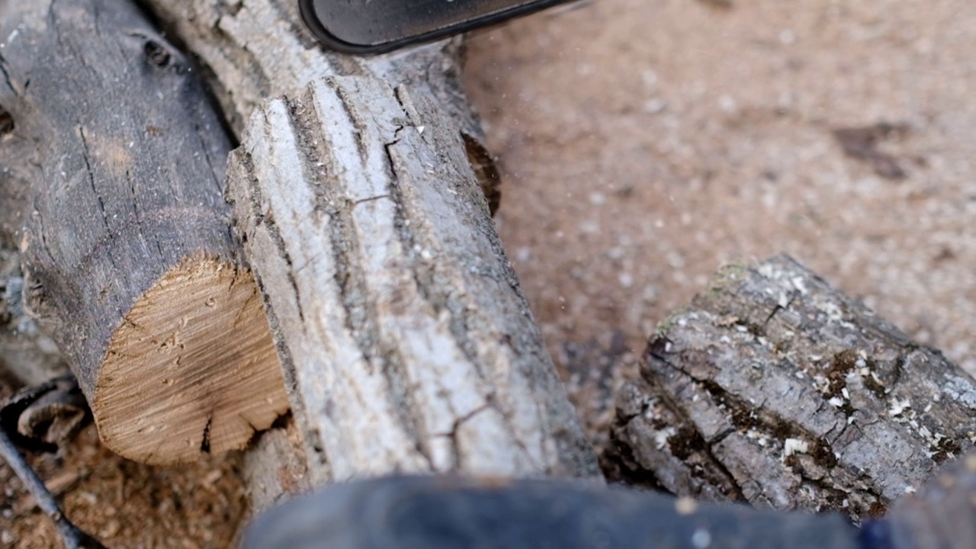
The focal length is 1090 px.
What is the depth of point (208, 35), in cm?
73.7
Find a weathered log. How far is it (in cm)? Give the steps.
Location: (394, 293)
Opposite edges: (295, 97), (488, 472)
Size in the image = √((488 - 295)² + (472 - 97)²) = 422 px
True size ≈ 19.4 cm
Depth = focal length × true size / size in the image = 1090 × 19.4 / 422 = 50.1 cm
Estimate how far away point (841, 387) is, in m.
0.599
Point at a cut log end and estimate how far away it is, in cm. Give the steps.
Location: (189, 368)
Opposite edges: (135, 458), (248, 273)
Size in the image = √((248 - 135)² + (458 - 273)²) = 217 px
True size ≈ 11.9 cm
Depth = focal length × true size / size in the image = 1090 × 11.9 / 217 = 59.8 cm
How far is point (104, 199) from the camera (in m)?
0.605
